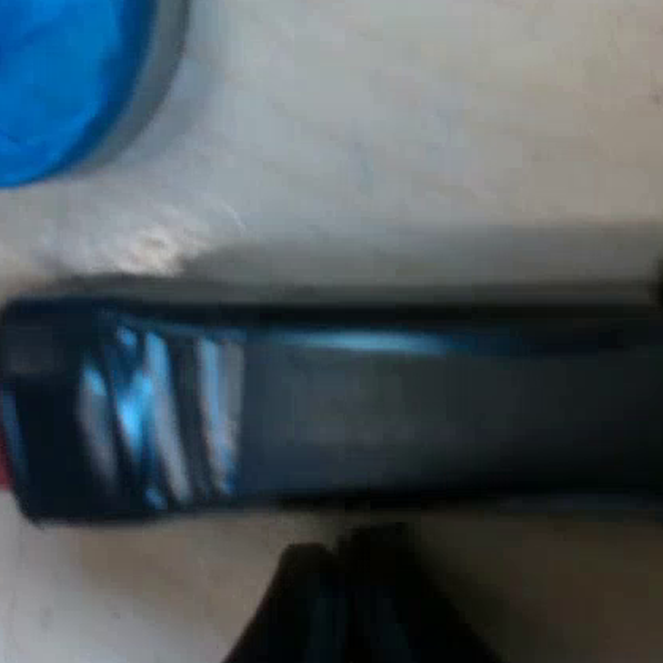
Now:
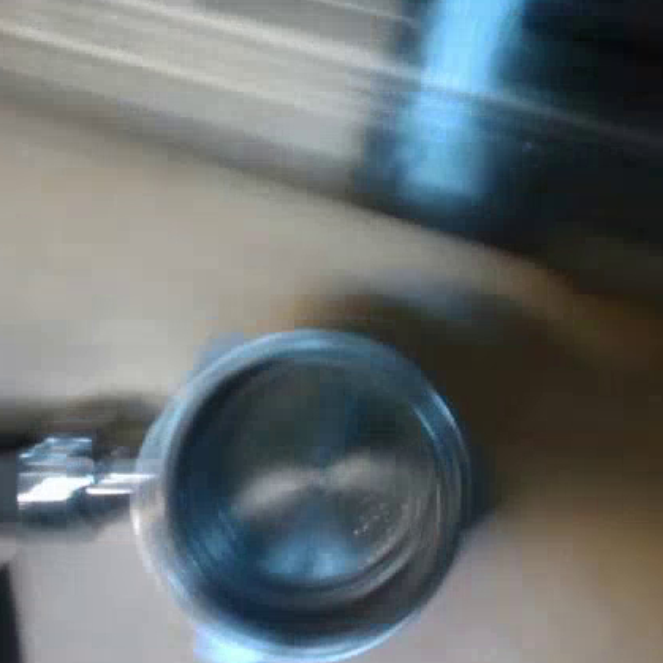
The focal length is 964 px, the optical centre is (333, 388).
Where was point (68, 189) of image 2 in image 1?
out of view
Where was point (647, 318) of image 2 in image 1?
out of view
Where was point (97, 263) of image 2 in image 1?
out of view
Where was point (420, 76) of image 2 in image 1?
out of view
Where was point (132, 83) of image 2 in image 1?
out of view
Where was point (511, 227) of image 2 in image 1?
out of view
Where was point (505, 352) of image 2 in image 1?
out of view
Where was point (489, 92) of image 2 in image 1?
out of view
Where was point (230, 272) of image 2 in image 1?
out of view
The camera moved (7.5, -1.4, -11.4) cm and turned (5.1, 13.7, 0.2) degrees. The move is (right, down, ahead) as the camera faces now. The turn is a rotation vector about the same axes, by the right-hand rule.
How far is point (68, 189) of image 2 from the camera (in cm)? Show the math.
In image 1: out of view, so can't triangulate
Depth ≈ 21.3 cm
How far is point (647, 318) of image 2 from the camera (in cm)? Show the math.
In image 1: out of view, so can't triangulate
Depth ≈ 19.6 cm
